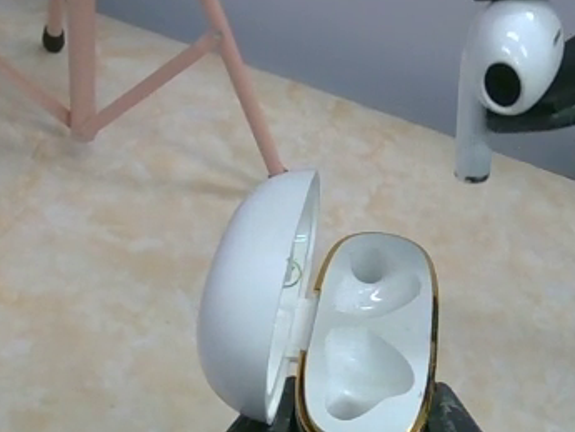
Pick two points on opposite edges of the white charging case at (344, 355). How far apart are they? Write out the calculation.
Real size ≈ 4.2 cm
Edges: (213, 262), (426, 414)
Size in the image = √((426 − 213)² + (414 − 262)²) = 262 px
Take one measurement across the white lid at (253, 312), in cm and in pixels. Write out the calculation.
Real size ≈ 4.2 cm
Edges: (233, 408), (283, 173)
Size in the image = √((283 − 233)² + (408 − 173)²) = 240 px
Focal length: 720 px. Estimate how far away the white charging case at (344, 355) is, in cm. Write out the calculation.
Distance from the camera = focal length × real size / size in the image = 720 × 4.2 / 262 = 11.5 cm
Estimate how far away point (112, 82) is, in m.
0.68
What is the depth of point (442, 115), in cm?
81.6
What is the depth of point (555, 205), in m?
0.73
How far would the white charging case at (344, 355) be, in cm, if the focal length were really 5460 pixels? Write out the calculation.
Distance from the camera = focal length × real size / size in the image = 5460 × 4.2 / 262 = 87.5 cm
